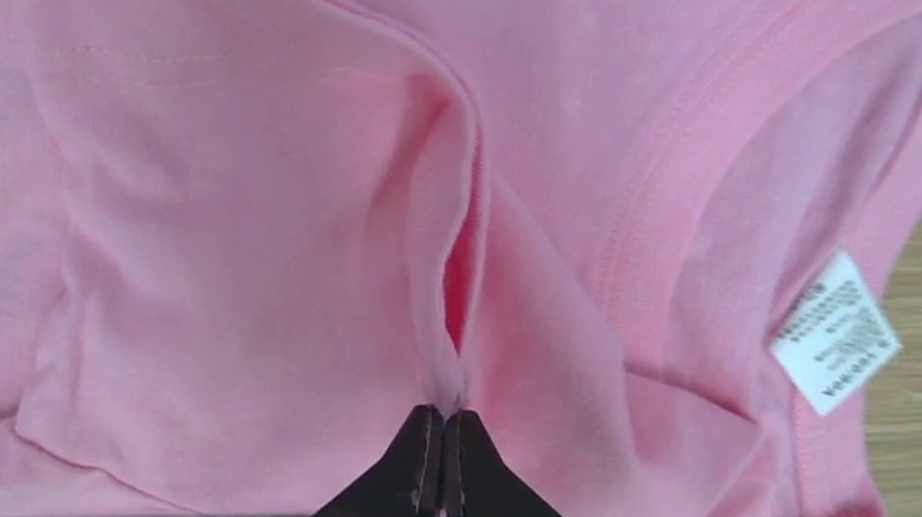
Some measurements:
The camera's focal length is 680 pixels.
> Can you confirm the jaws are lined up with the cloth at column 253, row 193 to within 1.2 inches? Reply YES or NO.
NO
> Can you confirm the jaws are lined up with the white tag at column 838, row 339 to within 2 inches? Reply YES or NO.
NO
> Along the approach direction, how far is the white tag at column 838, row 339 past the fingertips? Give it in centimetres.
4.0
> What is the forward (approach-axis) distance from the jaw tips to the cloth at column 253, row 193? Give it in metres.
0.038
